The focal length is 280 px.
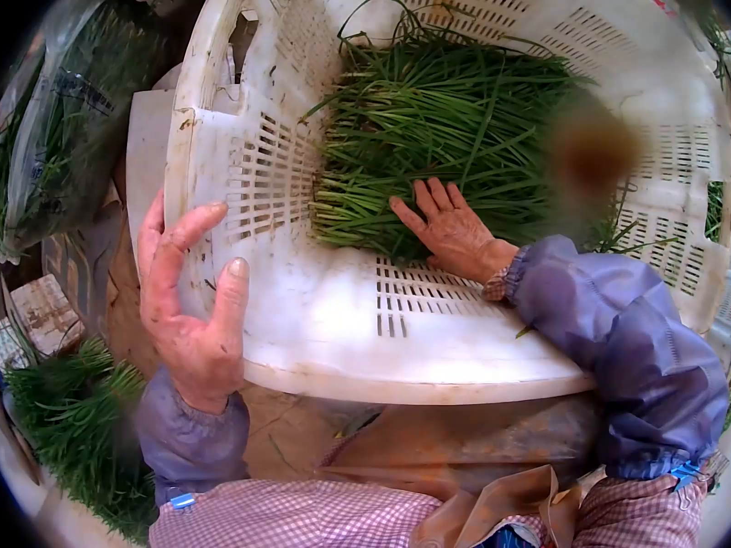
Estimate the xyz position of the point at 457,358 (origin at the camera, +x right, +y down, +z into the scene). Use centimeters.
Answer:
(6.8, 6.3, 19.4)

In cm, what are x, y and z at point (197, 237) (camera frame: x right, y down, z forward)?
(-9.6, -2.1, 13.9)

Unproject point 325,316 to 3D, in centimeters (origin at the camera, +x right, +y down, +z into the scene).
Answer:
(-3.5, 3.7, 24.0)

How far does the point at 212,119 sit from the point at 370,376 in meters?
0.20

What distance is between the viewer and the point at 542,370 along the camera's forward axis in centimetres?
17.8

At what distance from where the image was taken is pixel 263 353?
0.579ft

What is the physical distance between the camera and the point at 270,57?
0.20 m

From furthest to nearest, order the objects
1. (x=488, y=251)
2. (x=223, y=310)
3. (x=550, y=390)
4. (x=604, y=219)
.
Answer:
(x=604, y=219) → (x=488, y=251) → (x=550, y=390) → (x=223, y=310)

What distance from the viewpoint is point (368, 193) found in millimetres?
398

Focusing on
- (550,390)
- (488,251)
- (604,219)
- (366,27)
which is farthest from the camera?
(604,219)

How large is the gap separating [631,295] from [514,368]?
4.85 inches

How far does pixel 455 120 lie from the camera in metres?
0.35

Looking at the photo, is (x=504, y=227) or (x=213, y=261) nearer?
(x=213, y=261)

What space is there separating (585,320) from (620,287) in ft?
0.16

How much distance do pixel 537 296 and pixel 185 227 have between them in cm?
26.8

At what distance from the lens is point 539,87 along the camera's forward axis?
13.12 inches

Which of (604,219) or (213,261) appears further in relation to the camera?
(604,219)

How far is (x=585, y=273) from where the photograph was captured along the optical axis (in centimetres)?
17.1

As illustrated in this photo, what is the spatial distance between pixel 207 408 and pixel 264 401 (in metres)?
0.54

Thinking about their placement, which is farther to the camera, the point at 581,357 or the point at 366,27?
the point at 366,27

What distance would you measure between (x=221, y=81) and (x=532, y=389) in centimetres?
32.5

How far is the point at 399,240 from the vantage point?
1.335ft

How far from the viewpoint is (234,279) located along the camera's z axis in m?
0.15
